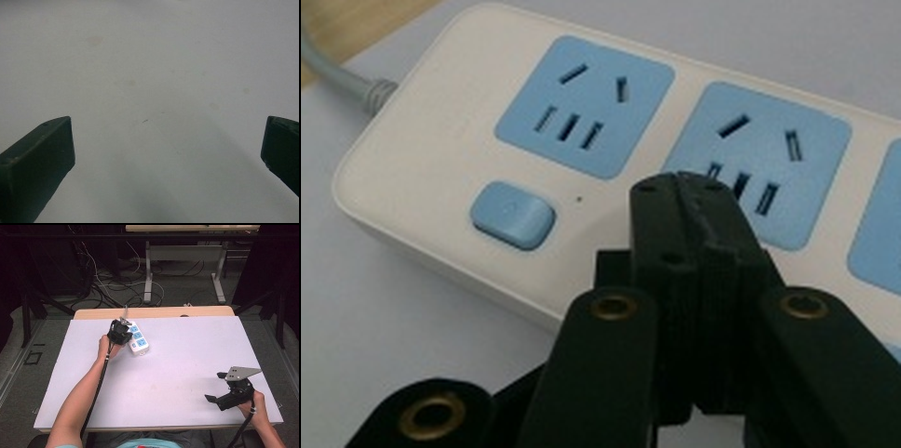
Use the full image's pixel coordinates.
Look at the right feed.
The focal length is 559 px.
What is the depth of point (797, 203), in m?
0.114
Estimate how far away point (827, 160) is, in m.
0.118
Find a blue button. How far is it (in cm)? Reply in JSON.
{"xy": [514, 219], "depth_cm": 11.9}
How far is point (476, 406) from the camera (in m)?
0.060
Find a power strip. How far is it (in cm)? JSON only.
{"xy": [789, 215], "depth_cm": 11.3}
